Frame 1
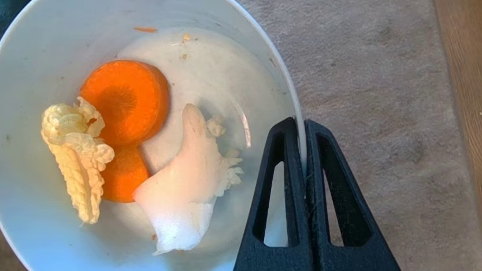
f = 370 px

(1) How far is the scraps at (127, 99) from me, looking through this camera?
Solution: Maybe 16.0 cm.
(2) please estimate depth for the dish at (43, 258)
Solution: I'd estimate 14.0 cm.
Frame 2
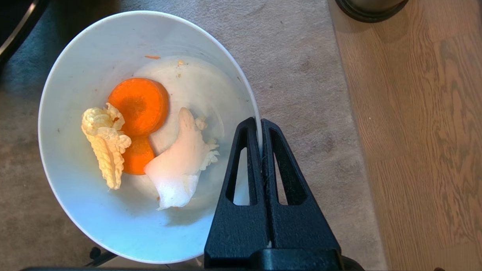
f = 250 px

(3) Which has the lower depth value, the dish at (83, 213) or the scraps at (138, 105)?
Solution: The dish, I think.
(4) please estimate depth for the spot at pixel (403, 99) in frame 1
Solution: 72.2 cm from the camera.
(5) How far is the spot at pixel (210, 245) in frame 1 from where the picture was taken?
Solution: It's about 16.0 cm away.
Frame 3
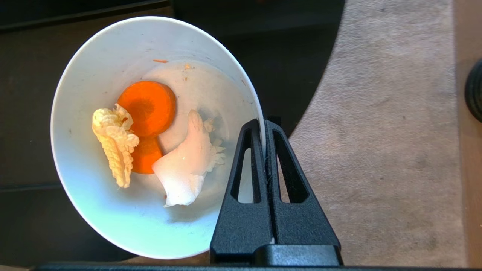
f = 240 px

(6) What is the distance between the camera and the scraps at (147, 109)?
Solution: Somewhere near 15.9 cm.
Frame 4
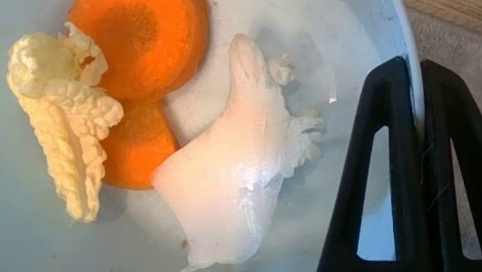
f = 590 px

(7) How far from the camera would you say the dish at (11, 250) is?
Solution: That's 15.5 cm.
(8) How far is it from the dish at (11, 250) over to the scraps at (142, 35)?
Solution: My estimate is 6.1 cm.
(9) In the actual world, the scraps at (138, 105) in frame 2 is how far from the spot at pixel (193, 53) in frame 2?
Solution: 4.5 cm
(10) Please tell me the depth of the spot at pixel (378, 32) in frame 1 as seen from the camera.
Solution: Estimated at 72.8 cm.
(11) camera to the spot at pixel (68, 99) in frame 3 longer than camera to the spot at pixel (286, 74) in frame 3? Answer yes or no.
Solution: No
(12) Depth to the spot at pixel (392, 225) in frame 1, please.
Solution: Maybe 72.5 cm.
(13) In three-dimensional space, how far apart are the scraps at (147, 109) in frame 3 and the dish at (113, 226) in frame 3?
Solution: Somewhere around 7.4 cm.
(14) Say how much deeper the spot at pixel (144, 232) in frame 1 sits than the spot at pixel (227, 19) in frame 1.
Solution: 3.1 cm behind.
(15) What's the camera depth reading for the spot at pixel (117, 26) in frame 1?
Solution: 15.3 cm or so.
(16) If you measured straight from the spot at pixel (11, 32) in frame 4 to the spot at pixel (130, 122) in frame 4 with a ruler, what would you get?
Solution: Just about 3.7 cm.
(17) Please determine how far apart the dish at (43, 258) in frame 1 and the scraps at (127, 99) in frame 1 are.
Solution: Approximately 6.8 cm.
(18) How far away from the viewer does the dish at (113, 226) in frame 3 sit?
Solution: Maybe 13.7 cm.
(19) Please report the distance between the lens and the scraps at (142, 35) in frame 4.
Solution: The depth is 16.3 cm.
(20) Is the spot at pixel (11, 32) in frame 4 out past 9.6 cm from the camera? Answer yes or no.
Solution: Yes
